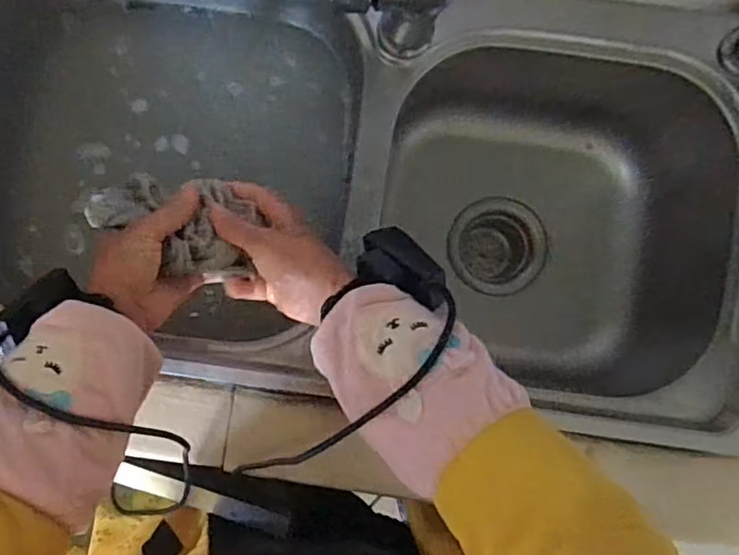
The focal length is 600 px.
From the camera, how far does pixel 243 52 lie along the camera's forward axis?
633 mm

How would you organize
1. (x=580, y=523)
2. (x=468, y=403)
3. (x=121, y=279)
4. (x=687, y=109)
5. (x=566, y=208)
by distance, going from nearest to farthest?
(x=580, y=523) < (x=468, y=403) < (x=121, y=279) < (x=687, y=109) < (x=566, y=208)

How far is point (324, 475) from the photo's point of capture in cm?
52.8

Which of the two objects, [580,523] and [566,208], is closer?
[580,523]

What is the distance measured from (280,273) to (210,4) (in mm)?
347

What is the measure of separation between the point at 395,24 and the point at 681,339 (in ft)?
1.305

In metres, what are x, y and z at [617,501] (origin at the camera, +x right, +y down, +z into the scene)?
(0.118, 0.111, 0.316)

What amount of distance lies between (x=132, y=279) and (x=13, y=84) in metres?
0.317

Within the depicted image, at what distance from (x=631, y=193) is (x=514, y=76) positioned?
0.177 m

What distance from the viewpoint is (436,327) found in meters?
0.393

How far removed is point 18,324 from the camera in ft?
1.188

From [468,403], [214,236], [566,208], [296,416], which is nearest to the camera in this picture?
[468,403]

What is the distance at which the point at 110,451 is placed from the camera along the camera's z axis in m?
0.348

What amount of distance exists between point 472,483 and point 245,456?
24.4cm

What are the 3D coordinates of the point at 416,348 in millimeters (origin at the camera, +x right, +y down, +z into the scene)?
(27, 45, 388)

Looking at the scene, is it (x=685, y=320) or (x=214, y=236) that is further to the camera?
(x=685, y=320)

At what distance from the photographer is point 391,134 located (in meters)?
0.575

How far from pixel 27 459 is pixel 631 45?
2.057 ft

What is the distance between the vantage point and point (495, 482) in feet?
1.110

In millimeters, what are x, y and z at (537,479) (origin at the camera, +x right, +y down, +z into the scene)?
(84, 106, 327)

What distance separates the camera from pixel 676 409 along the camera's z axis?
1.901 ft

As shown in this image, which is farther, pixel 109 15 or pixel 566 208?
pixel 566 208

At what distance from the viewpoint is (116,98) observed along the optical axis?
0.601 metres
